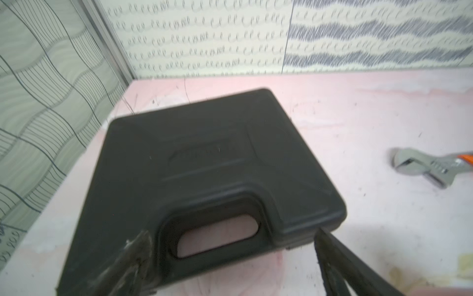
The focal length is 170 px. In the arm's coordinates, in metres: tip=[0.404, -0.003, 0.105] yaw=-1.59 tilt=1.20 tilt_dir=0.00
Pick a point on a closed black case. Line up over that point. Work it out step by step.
Closed black case: pixel (205, 166)
Where the gripper would land: (237, 257)
Error right in the image: about -0.030 m
Error up in the image: about 0.068 m
Image right, in the arm's axes = (cos(yaw), sin(yaw)) = (cos(-1.59), sin(-1.59)) = (-0.019, -1.000)
Image up, in the arm's axes = (-sin(yaw), cos(yaw)) = (1.000, -0.019)
Move = error right * image right + error up * image up = -0.030 * (-0.019, -1.000) + 0.068 * (1.000, -0.019) = (0.069, 0.029) m
Target = tip + move = (0.404, -0.003) + (0.069, 0.029) = (0.473, 0.026) m
Distance to move = sqrt(0.069^2 + 0.029^2) = 0.075 m
Lined up before the move (within 0.02 m)? 0.075 >= 0.02, so no
